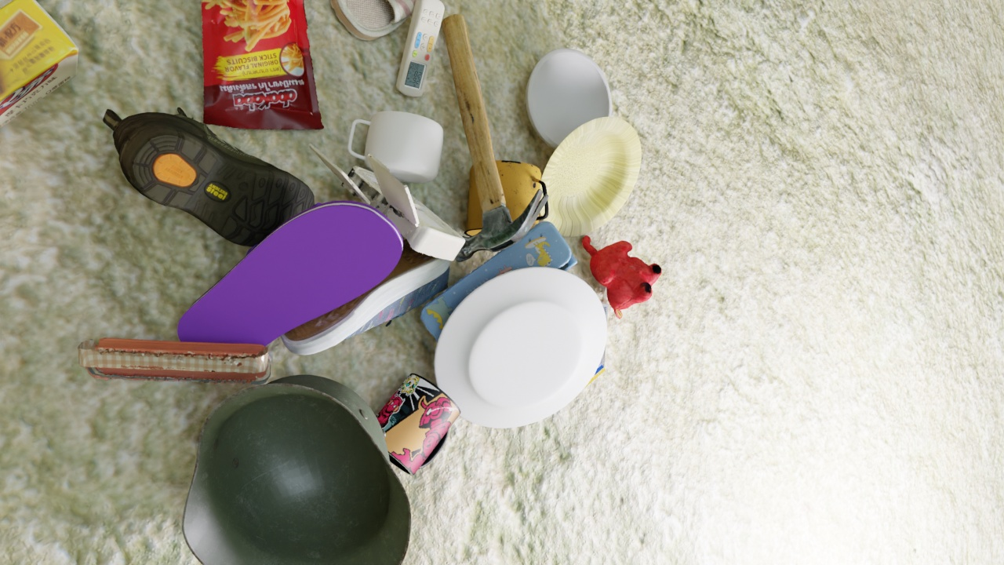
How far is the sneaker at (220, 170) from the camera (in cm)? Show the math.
Edges: (107, 109), (292, 217)
Physical size parallel to the image plane ≈ 23.4 cm
Apparent size = √((292 − 107)² + (217 − 109)²) = 214 px
Focal length ≈ 720 px
Distance = focal length × physical size / apparent size = 720 × 23.4 / 214 = 78.7 cm
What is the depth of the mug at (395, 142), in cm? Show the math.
Edges: (347, 144), (443, 144)
Physical size parallel to the image plane ≈ 11.8 cm
Apparent size = 443 − 347 = 96 px
Distance = focal length × physical size / apparent size = 720 × 11.8 / 96 = 88.5 cm
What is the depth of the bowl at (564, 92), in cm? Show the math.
Edges: (529, 118), (604, 73)
Physical size parallel to the image plane ≈ 12.8 cm
Apparent size = √((604 − 529)² + (118 − 73)²) = 87 px
Distance = focal length × physical size / apparent size = 720 × 12.8 / 87 = 105.9 cm
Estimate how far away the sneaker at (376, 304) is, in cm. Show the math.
Edges: (301, 355), (431, 256)
Physical size parallel to the image plane ≈ 20.3 cm
Apparent size = √((431 − 301)² + (355 − 256)²) = 163 px
Distance = focal length × physical size / apparent size = 720 × 20.3 / 163 = 89.7 cm
